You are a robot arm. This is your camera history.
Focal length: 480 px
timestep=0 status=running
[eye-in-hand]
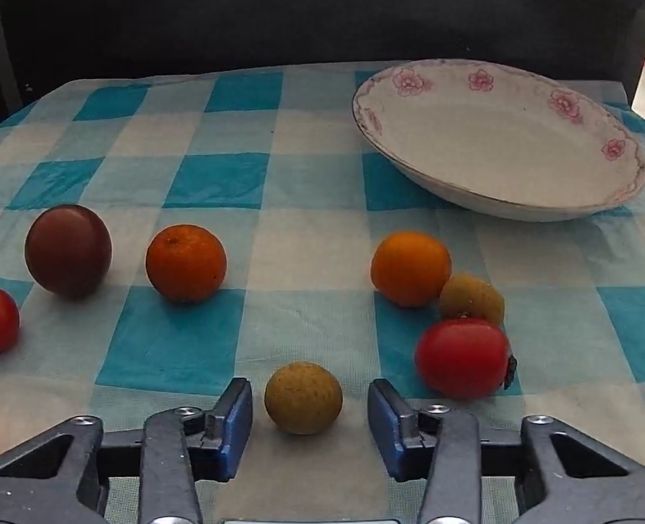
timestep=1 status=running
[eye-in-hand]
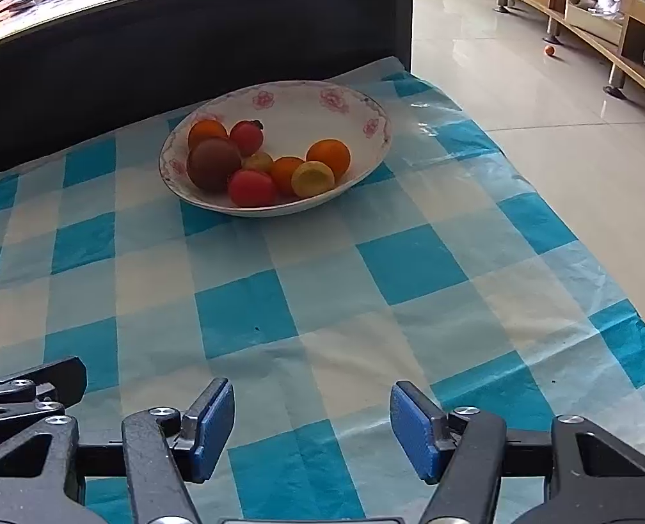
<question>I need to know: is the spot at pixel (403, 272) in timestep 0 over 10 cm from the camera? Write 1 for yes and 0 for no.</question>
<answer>1</answer>
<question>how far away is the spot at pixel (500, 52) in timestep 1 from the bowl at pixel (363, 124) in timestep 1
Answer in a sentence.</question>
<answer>The bowl at pixel (363, 124) in timestep 1 and the spot at pixel (500, 52) in timestep 1 are 119.8 cm apart.</answer>
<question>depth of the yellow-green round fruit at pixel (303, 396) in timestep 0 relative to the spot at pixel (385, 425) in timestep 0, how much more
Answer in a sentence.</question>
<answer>The distance from the camera to the yellow-green round fruit at pixel (303, 396) in timestep 0 minus the distance to the spot at pixel (385, 425) in timestep 0 comes out to 4.2 cm.</answer>
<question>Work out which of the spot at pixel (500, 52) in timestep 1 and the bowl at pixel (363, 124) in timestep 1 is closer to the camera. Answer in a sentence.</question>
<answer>Of the spot at pixel (500, 52) in timestep 1 and the bowl at pixel (363, 124) in timestep 1, the camera is closer to the bowl at pixel (363, 124) in timestep 1.</answer>
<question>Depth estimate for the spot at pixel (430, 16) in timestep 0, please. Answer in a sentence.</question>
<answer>The spot at pixel (430, 16) in timestep 0 lies at roughly 34.0 cm from the camera.</answer>
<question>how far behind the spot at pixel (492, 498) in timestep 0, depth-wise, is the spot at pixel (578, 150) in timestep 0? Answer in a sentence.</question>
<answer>The distance from the camera to the spot at pixel (578, 150) in timestep 0 minus the distance to the spot at pixel (492, 498) in timestep 0 comes out to 14.0 cm.</answer>
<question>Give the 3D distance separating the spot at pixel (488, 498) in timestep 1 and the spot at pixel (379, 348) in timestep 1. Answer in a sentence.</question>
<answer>Taking depth into account, the spot at pixel (488, 498) in timestep 1 and the spot at pixel (379, 348) in timestep 1 are 20.0 cm apart.</answer>
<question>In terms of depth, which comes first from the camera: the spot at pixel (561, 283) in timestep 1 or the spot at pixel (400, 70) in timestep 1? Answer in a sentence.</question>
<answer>Comparing how far the spot at pixel (561, 283) in timestep 1 and the spot at pixel (400, 70) in timestep 1 are from the camera, the nearer is the spot at pixel (561, 283) in timestep 1.</answer>
